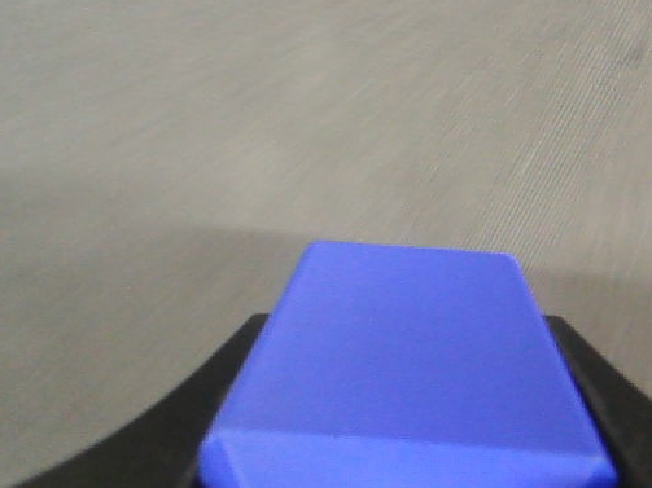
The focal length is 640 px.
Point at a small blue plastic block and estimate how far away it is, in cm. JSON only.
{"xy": [405, 401], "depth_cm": 8.2}
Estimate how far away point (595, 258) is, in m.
0.243
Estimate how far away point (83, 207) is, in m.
0.253
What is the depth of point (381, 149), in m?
0.244
